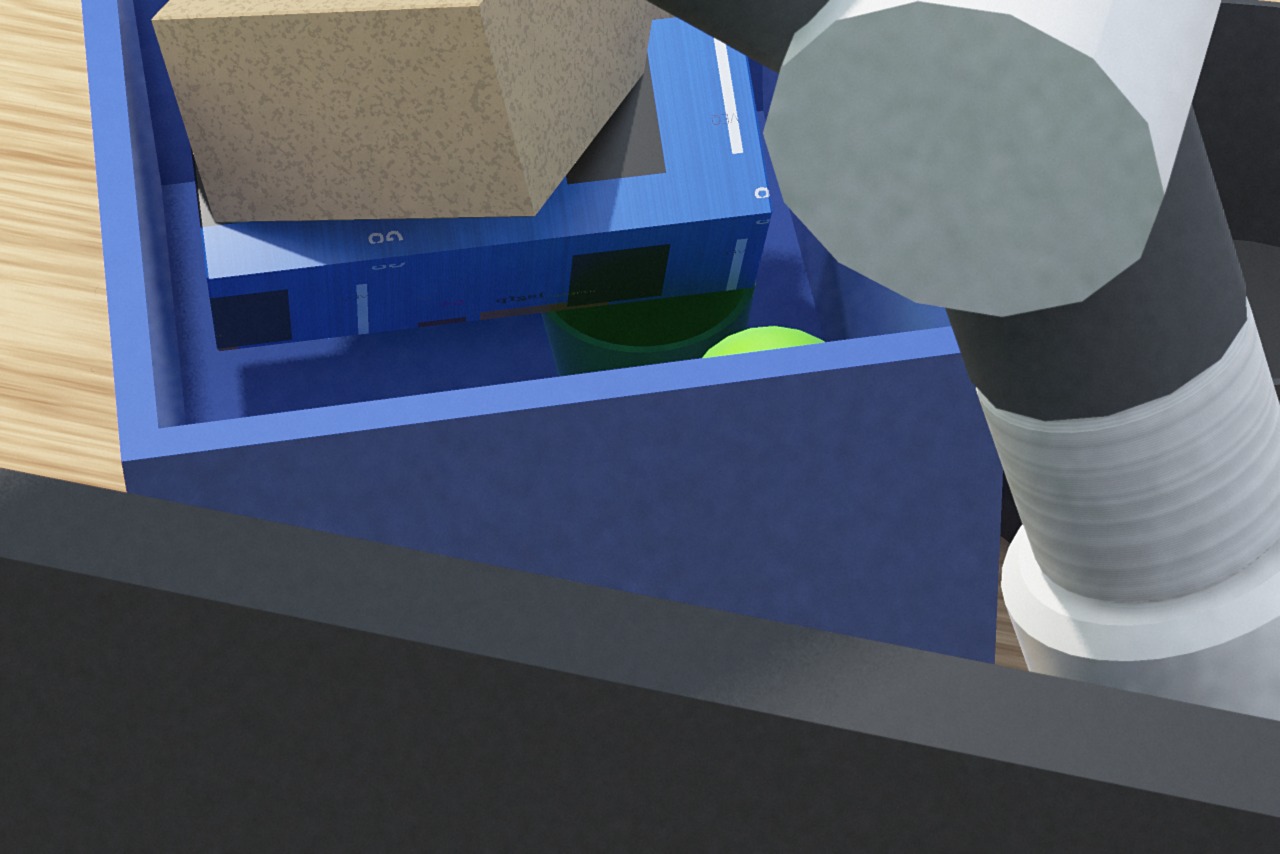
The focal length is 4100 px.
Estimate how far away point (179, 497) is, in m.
1.194
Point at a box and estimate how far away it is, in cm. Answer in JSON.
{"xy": [395, 101], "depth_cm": 129.0}
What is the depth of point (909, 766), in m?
0.672
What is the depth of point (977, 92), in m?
0.713
